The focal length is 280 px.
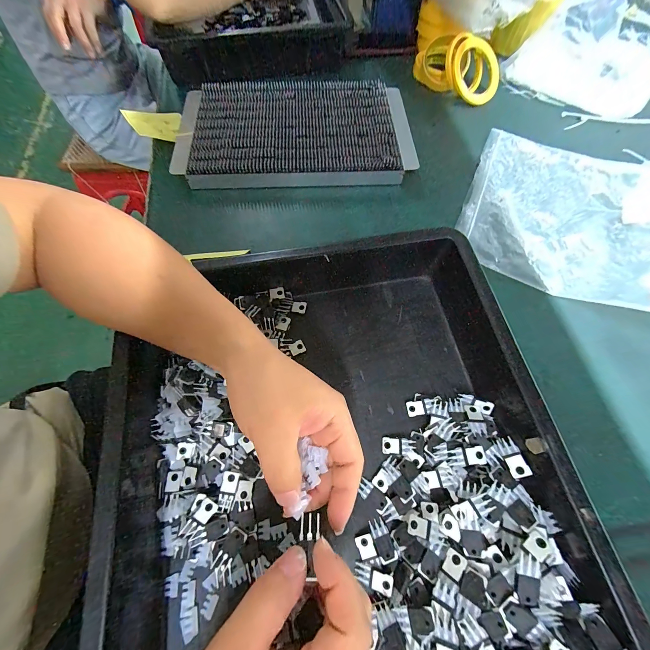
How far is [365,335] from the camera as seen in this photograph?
0.35 meters

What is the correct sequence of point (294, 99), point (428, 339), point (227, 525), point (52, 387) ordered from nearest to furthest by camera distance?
point (227, 525) < point (428, 339) < point (52, 387) < point (294, 99)

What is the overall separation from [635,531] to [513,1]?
2.670 ft

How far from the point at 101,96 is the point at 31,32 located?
0.419 ft

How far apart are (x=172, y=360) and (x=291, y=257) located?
16.3cm

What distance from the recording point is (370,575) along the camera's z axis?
9.79 inches

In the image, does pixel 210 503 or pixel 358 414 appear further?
pixel 358 414

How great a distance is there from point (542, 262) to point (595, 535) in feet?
1.08

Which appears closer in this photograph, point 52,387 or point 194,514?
point 194,514

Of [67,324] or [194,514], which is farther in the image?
[67,324]

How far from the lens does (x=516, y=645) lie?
0.20m

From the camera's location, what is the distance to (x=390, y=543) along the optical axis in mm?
259

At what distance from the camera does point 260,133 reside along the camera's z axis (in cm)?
45.8

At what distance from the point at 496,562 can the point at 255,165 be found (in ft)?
1.73

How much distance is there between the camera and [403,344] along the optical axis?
13.52 inches

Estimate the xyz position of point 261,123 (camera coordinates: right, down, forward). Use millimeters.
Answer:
(-106, -333, 469)

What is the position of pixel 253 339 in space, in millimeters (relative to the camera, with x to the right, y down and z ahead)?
(-54, 11, 214)

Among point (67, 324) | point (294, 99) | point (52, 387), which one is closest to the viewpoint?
point (52, 387)

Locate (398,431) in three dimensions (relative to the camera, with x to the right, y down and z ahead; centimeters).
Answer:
(7.8, 11.3, 30.2)

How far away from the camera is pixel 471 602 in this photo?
0.21 meters

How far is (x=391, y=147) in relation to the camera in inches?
17.93

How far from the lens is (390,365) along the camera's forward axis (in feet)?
1.09

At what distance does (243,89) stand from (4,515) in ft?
2.15
